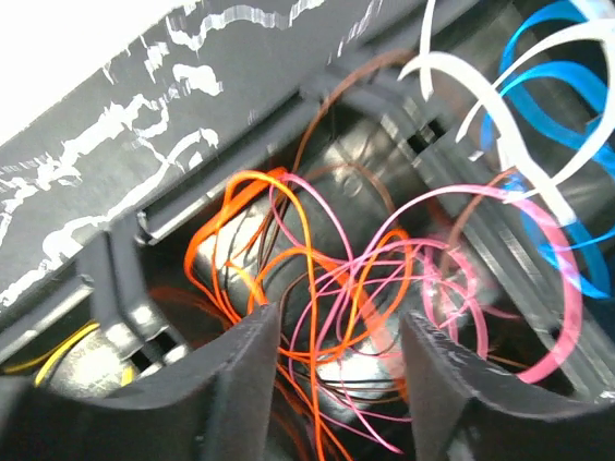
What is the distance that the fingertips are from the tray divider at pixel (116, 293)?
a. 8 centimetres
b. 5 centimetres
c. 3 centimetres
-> a. 8 centimetres
